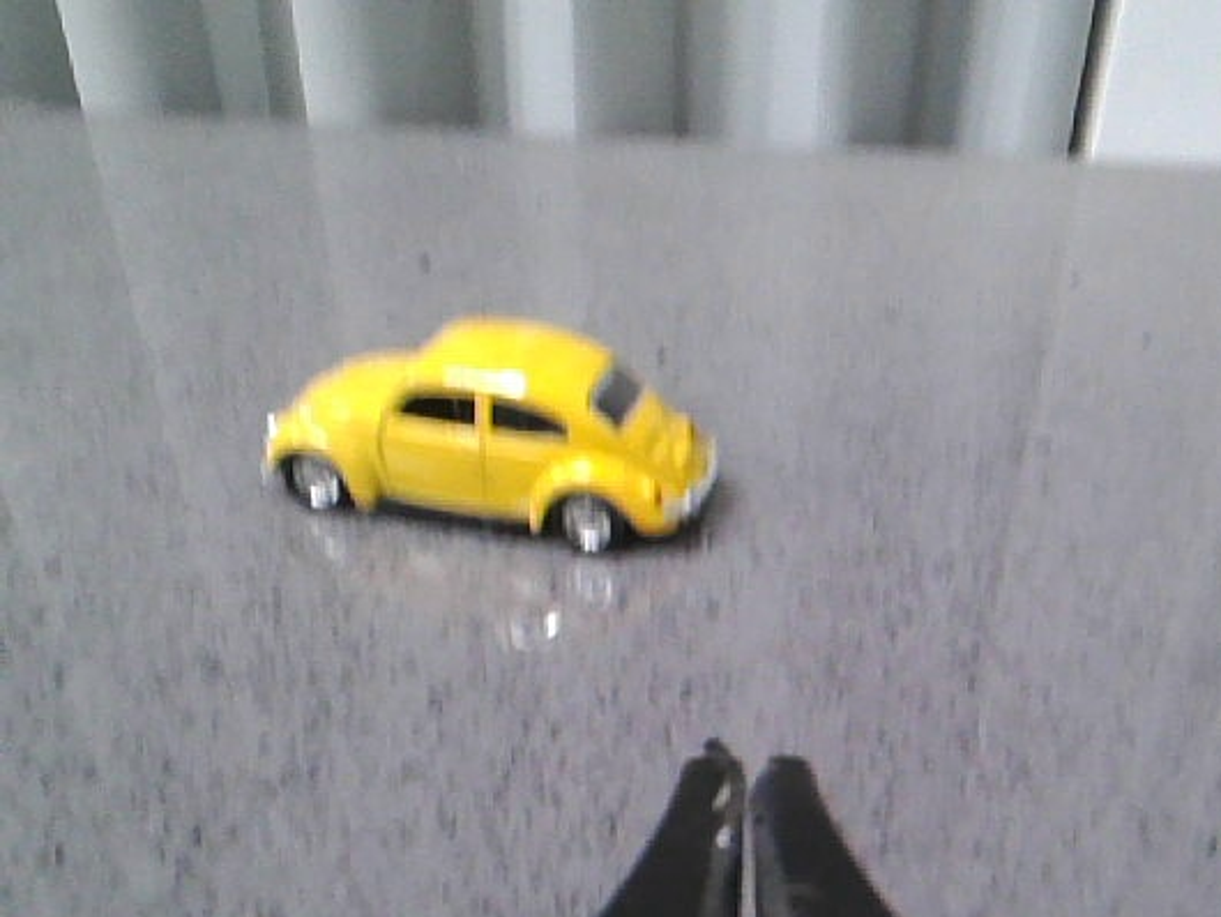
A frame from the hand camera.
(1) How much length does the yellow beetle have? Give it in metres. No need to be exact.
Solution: 0.10 m
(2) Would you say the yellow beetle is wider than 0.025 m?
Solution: yes
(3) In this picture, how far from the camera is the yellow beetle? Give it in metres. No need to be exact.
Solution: 0.26 m
